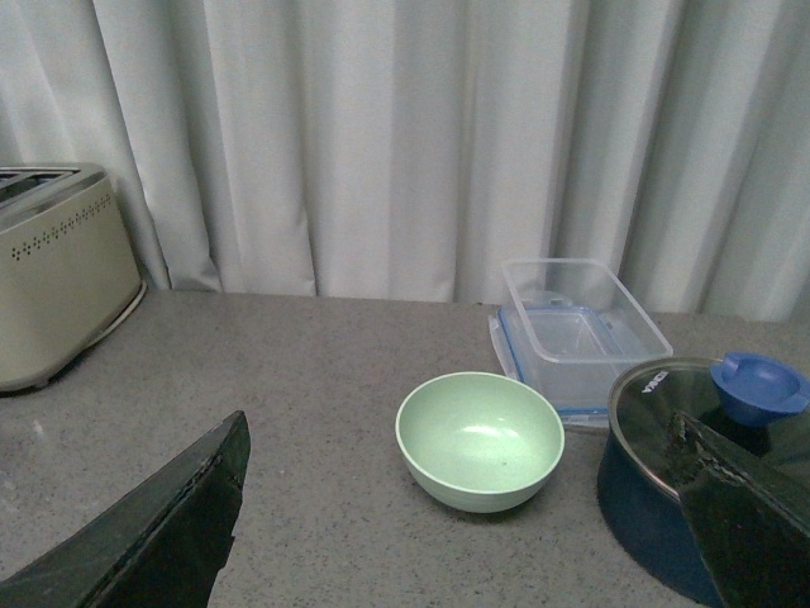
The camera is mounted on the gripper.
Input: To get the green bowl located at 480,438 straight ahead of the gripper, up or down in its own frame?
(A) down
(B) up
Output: (A) down
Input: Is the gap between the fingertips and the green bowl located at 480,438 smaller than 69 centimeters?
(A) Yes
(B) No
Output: (A) Yes
